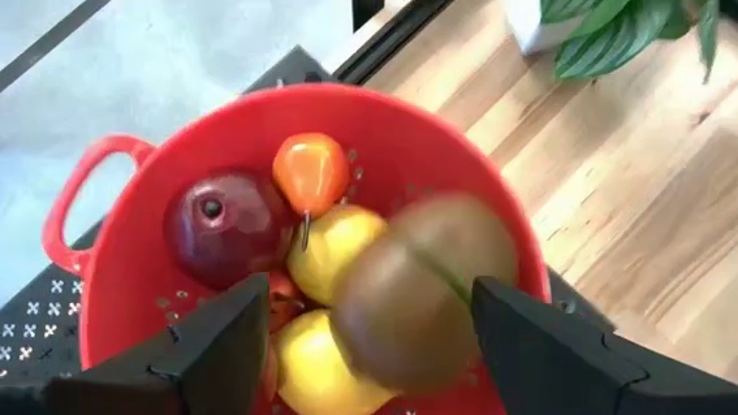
[request] Can you tell me whether the red colander at (111, 272) or the brown-green kiwi at (422, 310) is farther from the gripper's fingertips?
A: the brown-green kiwi B: the red colander
[reply] B: the red colander
[request] Is the claw currently positioned right of the dark red fruit at (225, 225)?
A: No B: Yes
[reply] B: Yes
[request] To get the brown-green kiwi at (422, 310) to the dark red fruit at (225, 225), which way does it have to go in the frame: down or up?
A: down B: up
[reply] B: up
